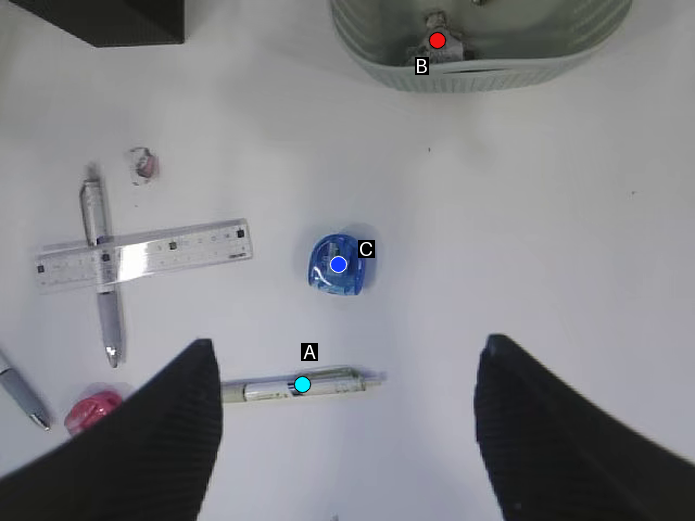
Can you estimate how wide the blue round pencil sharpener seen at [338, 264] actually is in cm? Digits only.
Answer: 3.7
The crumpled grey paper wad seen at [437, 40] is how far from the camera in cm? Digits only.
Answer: 33.9
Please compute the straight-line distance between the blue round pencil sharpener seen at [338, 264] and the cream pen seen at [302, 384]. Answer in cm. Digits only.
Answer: 8.8
